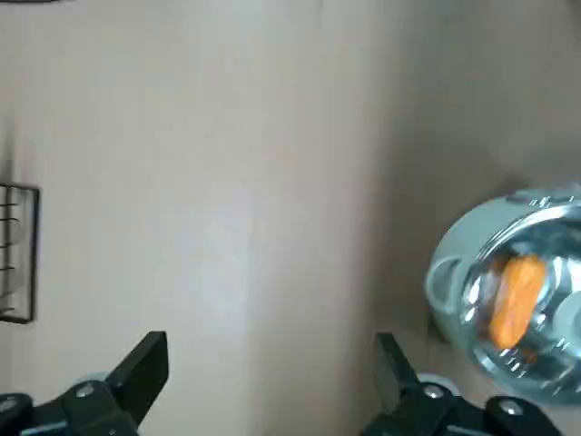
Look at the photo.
the pot located at column 455, row 281 camera distance (mm): 413
camera range to the surface at column 96, row 76 (mm): 545
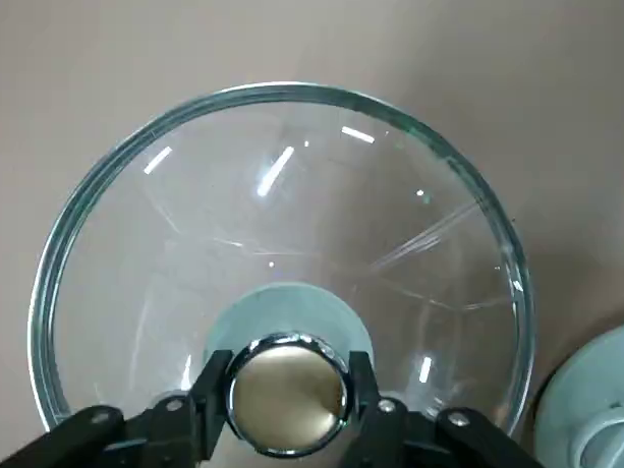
the surface at column 209, row 290 camera distance (mm): 226
camera range to the surface at column 422, row 79 (mm): 370
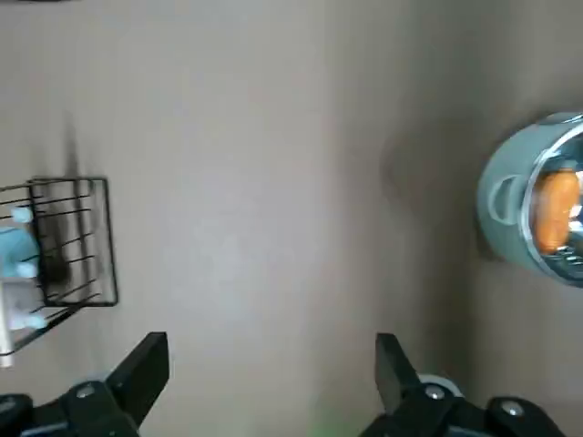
the pot located at column 510, row 215 camera distance (mm): 491
camera range to the surface at column 46, row 228 (mm): 622
